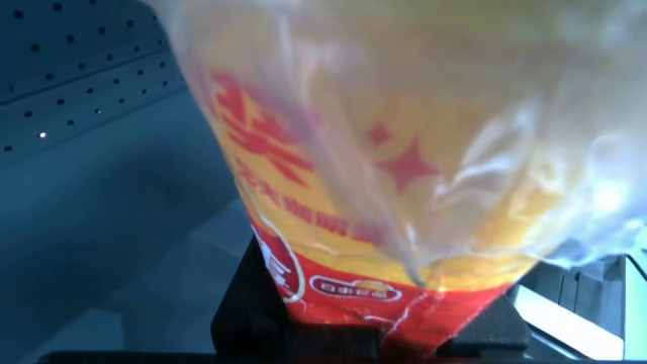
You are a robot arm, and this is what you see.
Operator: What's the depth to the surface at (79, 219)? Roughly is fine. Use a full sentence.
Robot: The depth of the surface at (79, 219) is 27 cm.
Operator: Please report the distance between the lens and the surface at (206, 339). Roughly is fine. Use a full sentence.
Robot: The depth of the surface at (206, 339) is 24 cm.
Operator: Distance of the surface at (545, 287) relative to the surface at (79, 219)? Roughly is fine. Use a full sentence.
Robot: The actual distance between the surface at (79, 219) and the surface at (545, 287) is close to 50 cm.
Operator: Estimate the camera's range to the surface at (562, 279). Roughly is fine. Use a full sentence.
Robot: The surface at (562, 279) has a depth from the camera of 43 cm.
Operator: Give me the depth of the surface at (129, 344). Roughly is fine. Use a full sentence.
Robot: In this image, the depth of the surface at (129, 344) is roughly 23 cm.
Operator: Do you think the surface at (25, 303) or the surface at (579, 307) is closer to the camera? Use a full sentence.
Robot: When the surface at (25, 303) and the surface at (579, 307) are compared by distance to the camera, the closer is the surface at (25, 303).
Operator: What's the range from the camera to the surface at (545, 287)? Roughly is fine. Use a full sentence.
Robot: Relative to the camera, the surface at (545, 287) sits at a depth of 41 cm.
